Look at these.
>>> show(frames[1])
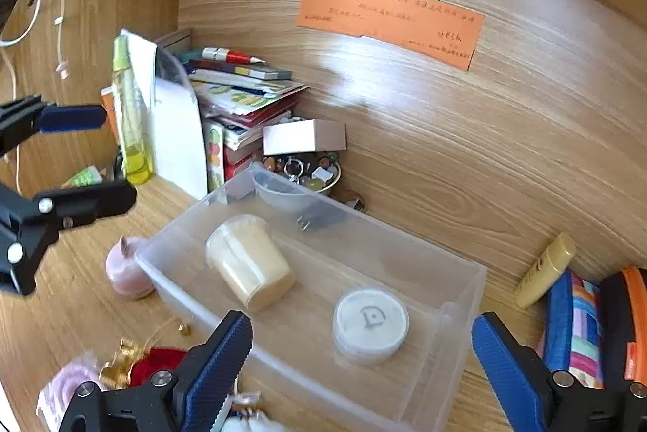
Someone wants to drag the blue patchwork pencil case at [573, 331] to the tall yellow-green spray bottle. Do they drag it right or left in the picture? left
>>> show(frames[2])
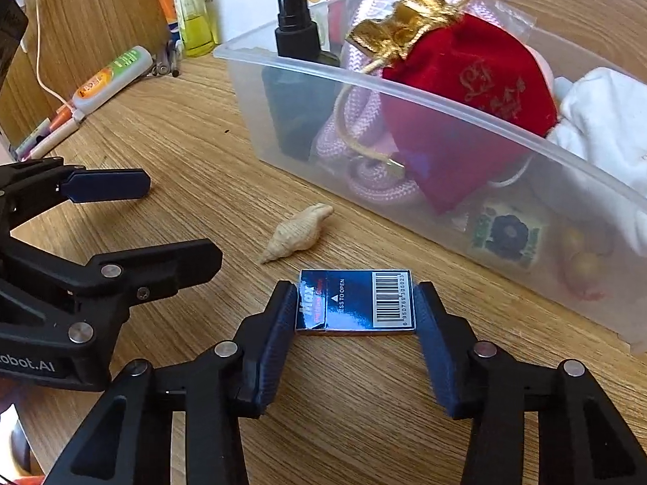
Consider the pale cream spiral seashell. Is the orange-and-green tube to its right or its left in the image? left
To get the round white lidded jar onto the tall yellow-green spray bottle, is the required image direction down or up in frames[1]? up
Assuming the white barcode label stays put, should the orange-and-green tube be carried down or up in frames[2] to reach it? down
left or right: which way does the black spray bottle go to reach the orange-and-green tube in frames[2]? left
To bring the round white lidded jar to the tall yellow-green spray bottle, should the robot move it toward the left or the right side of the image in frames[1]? left
